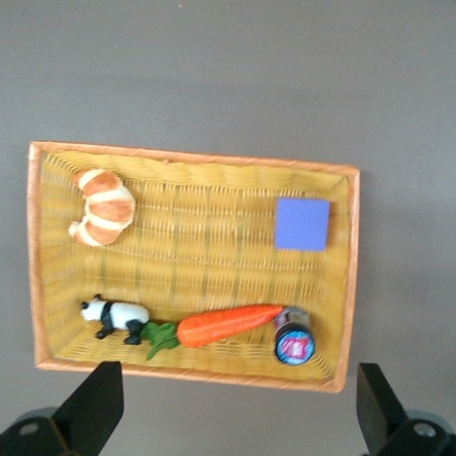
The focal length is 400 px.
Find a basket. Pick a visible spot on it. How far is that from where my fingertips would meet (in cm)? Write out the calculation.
Where the fingertips would meet: pixel (239, 386), depth: about 16.4 cm
Basket: pixel (196, 251), depth: about 54.9 cm
Forward = object depth - fingertip depth = 54.9 - 16.4 = 38.5 cm
Right of the fingertips: about -8.4 cm
Down from the fingertips: about -4.1 cm
Straight-line distance = sqrt(forward^2 + right^2 + down^2) = sqrt(38.5^2 + (-8.4)^2 + (-4.1)^2) = 39.6 cm
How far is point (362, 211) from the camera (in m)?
0.545
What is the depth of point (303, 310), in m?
0.550
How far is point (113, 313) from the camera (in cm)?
52.9
